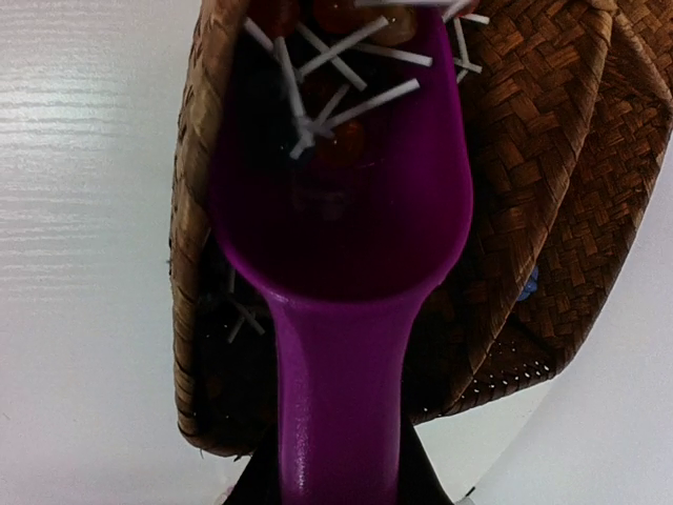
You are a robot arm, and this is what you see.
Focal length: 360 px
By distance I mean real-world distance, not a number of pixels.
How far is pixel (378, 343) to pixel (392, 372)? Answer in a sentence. A string stretched from pixel (378, 343) to pixel (392, 372) would measure 0.3 inches.
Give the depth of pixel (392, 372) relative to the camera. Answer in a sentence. In camera coordinates, pixel (392, 372) has a depth of 2.5 inches.
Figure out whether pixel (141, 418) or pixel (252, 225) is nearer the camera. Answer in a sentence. Out of pixel (252, 225) and pixel (141, 418), closest to the camera is pixel (252, 225).
